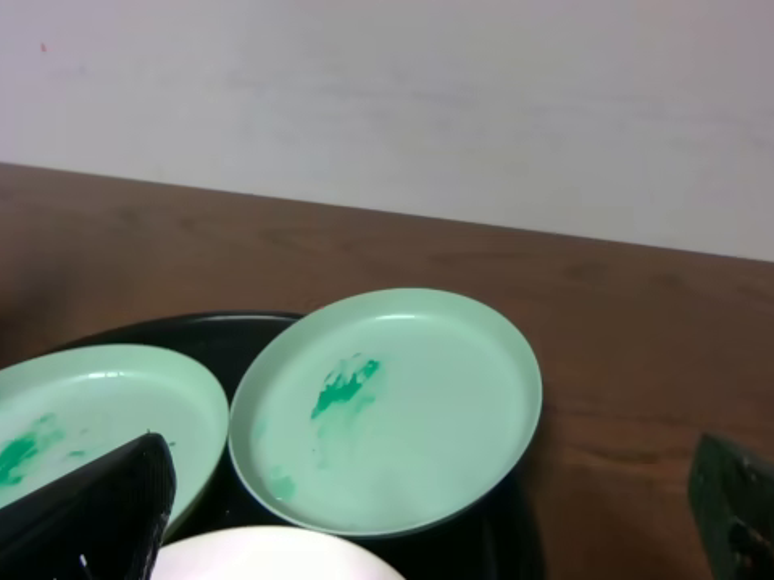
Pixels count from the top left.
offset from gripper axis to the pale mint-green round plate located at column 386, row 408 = Left by 2 cm, down by 13 cm
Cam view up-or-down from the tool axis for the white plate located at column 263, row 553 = Down
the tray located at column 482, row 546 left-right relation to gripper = Right
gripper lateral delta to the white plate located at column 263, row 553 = Left by 7 cm
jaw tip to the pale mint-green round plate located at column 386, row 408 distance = 23 cm
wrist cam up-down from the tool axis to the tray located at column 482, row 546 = Down by 15 cm
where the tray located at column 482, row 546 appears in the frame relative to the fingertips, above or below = Below
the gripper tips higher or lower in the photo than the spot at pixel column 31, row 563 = Higher
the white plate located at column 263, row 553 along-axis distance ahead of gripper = 9 cm
